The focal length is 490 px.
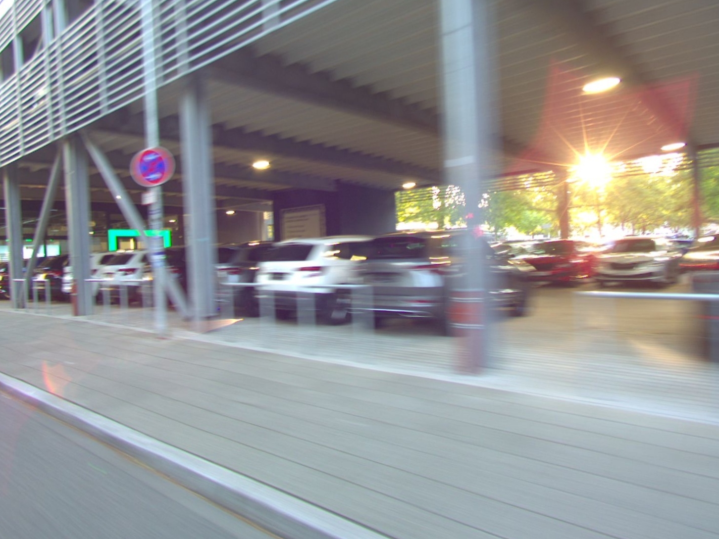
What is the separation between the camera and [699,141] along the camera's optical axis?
20.7 meters

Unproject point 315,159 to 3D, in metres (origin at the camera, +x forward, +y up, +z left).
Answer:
(18.32, 4.00, 1.67)

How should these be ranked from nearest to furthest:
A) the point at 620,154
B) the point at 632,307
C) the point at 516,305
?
the point at 516,305
the point at 632,307
the point at 620,154

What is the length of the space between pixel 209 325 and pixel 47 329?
4.02m

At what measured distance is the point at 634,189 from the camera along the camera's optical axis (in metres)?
34.3

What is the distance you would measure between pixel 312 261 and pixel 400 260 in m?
2.00

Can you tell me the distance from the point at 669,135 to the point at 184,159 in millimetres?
15913

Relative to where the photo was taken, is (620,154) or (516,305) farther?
(620,154)

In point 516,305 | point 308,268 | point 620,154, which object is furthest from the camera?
point 620,154

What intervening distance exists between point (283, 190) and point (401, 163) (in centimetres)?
940

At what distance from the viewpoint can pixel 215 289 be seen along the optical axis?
8.63 metres

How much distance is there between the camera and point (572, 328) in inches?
304

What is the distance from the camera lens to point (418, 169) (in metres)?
24.0

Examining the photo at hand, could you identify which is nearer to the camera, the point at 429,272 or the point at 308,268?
the point at 429,272

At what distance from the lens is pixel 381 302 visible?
7.29 meters

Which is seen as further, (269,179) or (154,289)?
(269,179)

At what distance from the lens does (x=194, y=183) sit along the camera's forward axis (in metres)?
8.25

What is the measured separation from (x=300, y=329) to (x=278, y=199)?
22334 mm

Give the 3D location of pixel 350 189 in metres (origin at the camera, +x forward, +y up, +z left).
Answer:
(27.74, 4.36, 0.55)

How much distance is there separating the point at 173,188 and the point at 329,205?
833cm

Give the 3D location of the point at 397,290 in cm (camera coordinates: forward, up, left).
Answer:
(716, -30, -54)

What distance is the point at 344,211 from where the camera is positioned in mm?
27159

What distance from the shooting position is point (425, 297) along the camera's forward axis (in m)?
6.98
